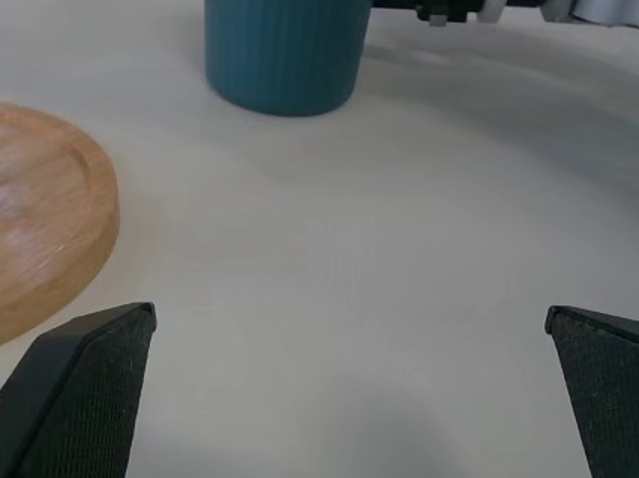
Compute the depth of point (x=458, y=18) in camera coordinates.
Answer: The camera is 32.0 cm from point (x=458, y=18).
Find the distance between point (x=594, y=342) and the camera.
Answer: 8.9 cm, roughly.
I need the actual distance from point (x=419, y=474) to point (x=458, y=18), not the on-screen one.
Answer: roughly 25.4 cm
